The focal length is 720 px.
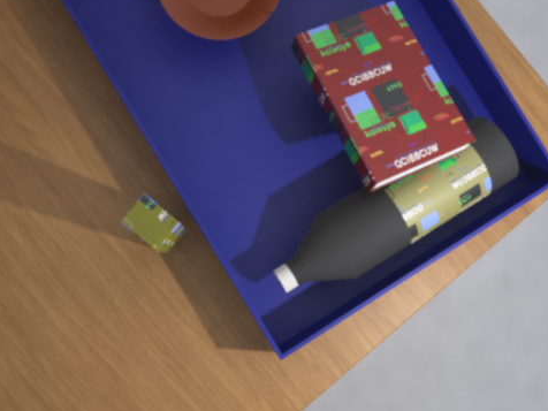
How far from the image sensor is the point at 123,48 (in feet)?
2.950

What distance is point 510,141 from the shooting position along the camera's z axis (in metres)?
0.922

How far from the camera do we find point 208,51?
2.980ft

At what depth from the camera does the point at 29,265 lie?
2.864 feet

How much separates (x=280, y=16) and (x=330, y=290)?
1.156 feet

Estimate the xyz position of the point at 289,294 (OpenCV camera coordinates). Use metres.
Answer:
(0.019, 0.109, 0.895)

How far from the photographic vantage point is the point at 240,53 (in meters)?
0.911

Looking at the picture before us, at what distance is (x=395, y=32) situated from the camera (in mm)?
843

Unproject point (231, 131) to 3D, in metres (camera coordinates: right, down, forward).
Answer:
(-0.052, -0.092, 0.903)

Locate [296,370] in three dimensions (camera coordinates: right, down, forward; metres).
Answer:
(0.028, 0.202, 0.892)

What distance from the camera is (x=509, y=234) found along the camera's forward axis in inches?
67.86

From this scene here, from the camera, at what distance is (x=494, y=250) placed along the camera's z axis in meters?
1.718

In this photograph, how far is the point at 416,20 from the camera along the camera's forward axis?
3.068 ft
